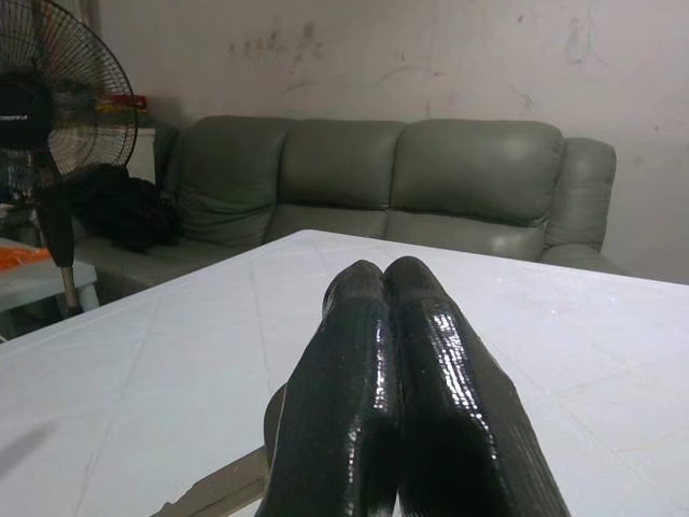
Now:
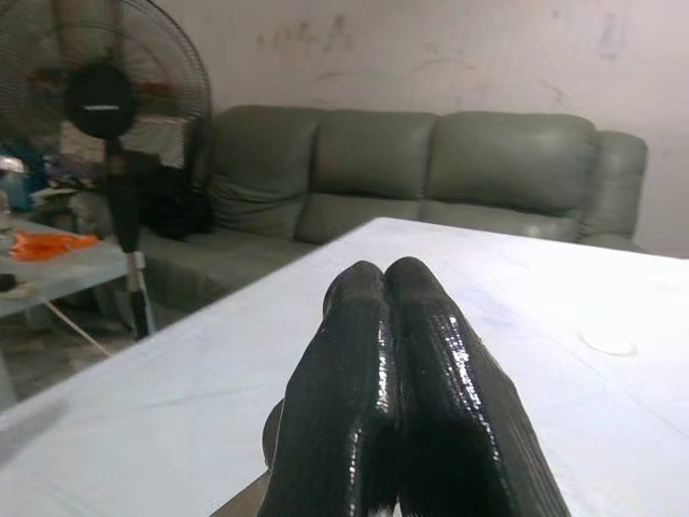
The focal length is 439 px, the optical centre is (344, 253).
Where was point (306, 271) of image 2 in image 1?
[187, 290]
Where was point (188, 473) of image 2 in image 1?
out of view
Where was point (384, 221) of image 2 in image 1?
[314, 233]
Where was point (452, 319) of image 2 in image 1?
on the gripper
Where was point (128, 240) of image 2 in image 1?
[64, 254]
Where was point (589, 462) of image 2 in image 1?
out of view
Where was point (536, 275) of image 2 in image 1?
hidden
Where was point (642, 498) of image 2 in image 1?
out of view
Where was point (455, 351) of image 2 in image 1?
on the gripper
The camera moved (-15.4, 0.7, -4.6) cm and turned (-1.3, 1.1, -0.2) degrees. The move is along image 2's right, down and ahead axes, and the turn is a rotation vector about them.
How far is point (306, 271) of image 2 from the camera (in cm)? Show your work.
Match in image 1: (187, 290)
Lens distortion: small
Without the rotation = (187, 290) rotated by (1.3, -1.1, 0.2) degrees = (178, 280)
Parallax in x = 178 - 306 = -128 px
Pixels from centre = 178 - 344 = -166 px
Depth = (focal length × move right - pixels from centre × move ahead) / parallax = (439 × (-15.4) - (-166) × (-4.6)) / (-128) = (-6760.6 - 763.6) / (-128) = -7524.2 / (-128) = 58.8 cm
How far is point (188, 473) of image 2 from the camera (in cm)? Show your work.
Match in image 1: out of view, so can't triangulate
Depth by eye ≈ 25.3 cm
